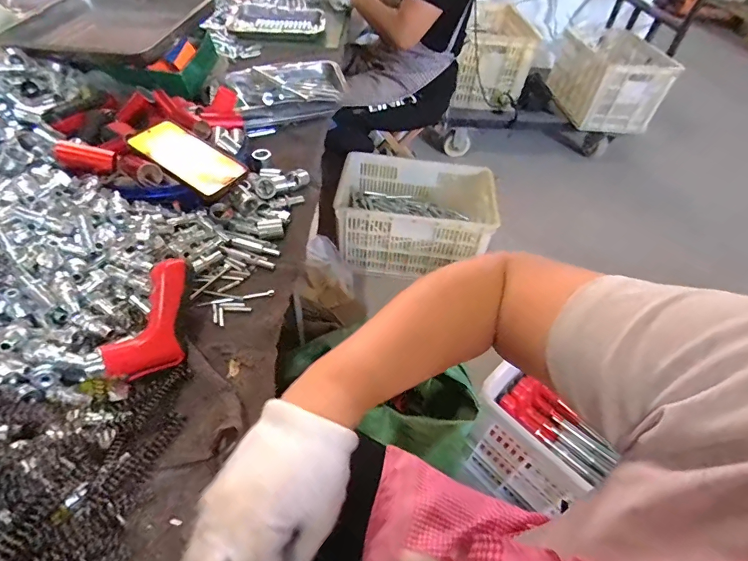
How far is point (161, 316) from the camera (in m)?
0.39
